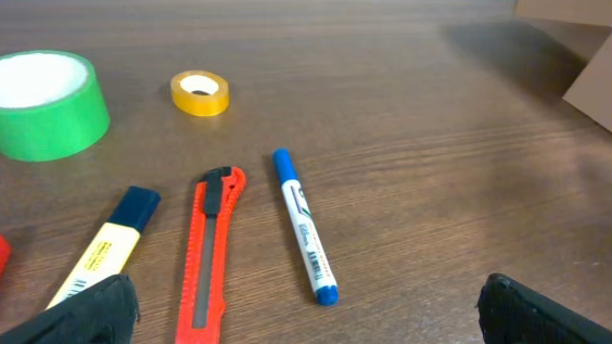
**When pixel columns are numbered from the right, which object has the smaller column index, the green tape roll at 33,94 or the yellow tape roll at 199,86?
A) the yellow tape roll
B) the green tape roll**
A) the yellow tape roll

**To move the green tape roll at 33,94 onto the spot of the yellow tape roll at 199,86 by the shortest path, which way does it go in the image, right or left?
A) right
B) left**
A) right

